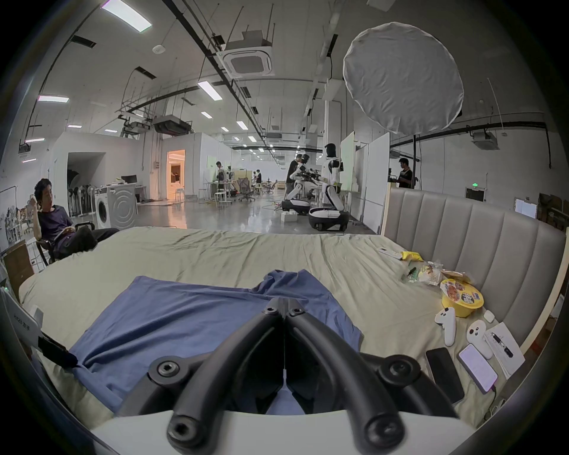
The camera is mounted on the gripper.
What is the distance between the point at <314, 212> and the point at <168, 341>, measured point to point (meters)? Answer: 2.83 m
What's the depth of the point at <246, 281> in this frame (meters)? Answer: 0.52 m
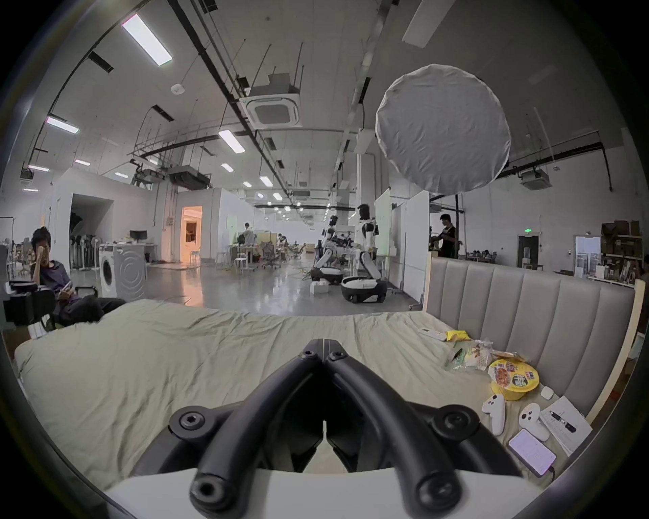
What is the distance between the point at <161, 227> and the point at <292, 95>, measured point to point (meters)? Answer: 6.31 m
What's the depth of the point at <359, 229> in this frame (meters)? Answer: 2.89 m
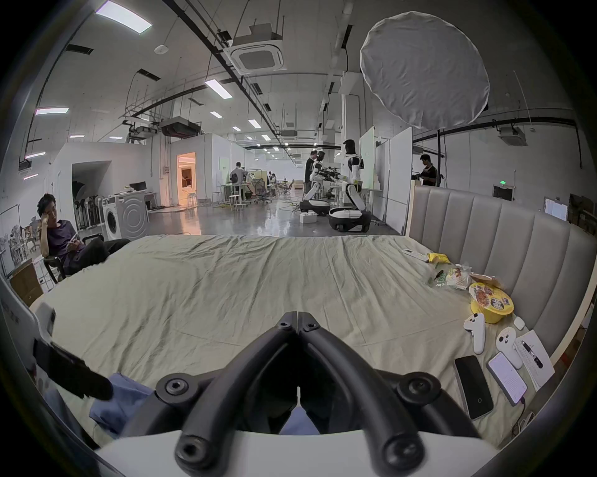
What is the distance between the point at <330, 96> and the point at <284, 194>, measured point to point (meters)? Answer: 4.33 m
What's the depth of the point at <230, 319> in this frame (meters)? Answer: 0.39 m
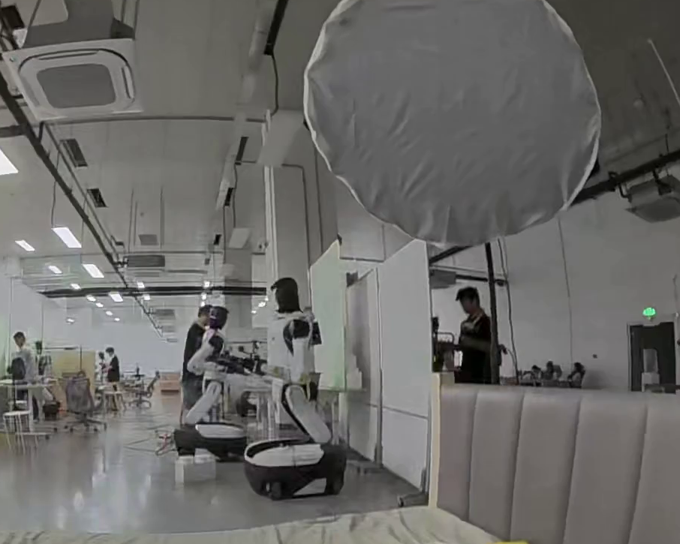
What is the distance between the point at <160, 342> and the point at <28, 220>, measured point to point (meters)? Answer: 3.37 m
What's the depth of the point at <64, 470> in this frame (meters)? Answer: 2.96 m
